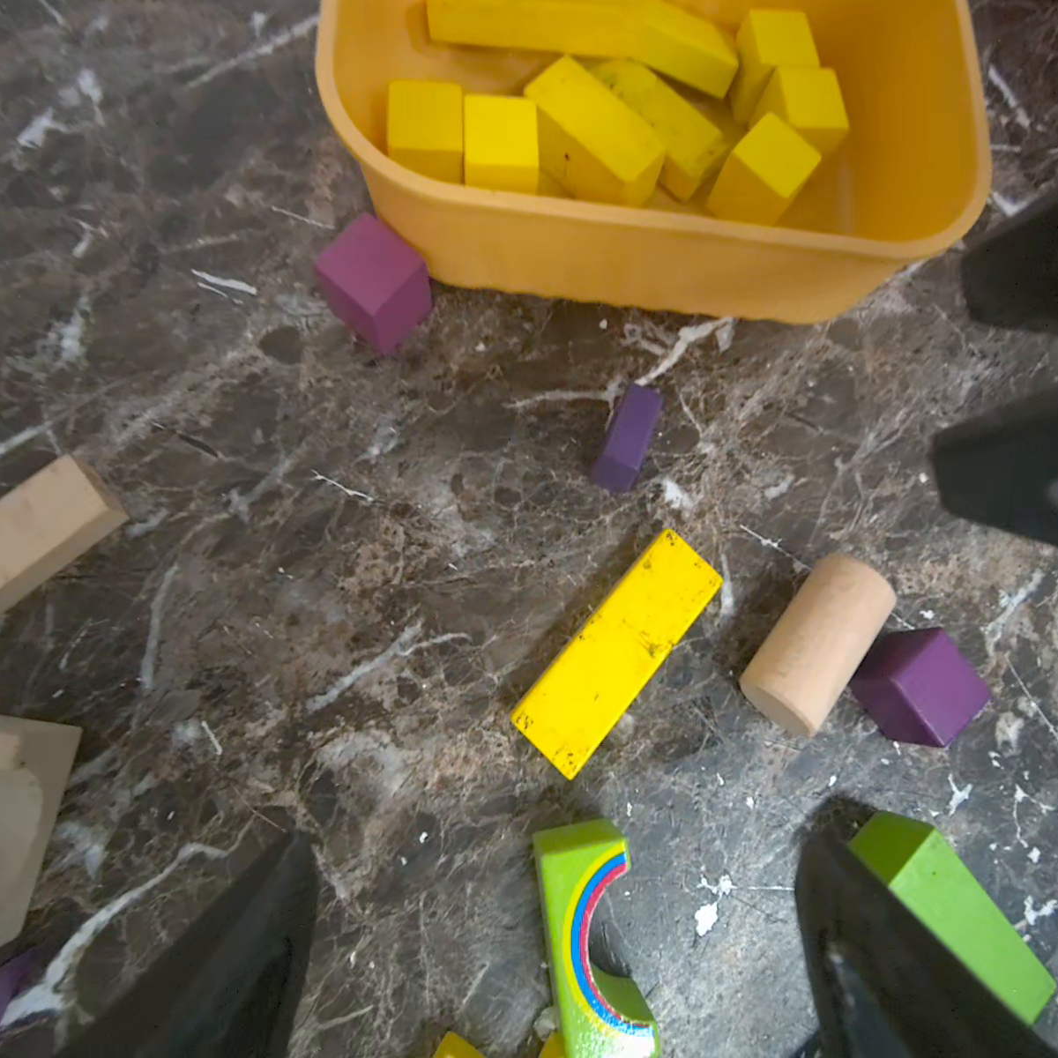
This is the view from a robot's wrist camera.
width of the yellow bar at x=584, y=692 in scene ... 3.0 centimetres
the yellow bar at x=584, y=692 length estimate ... 8.8 centimetres
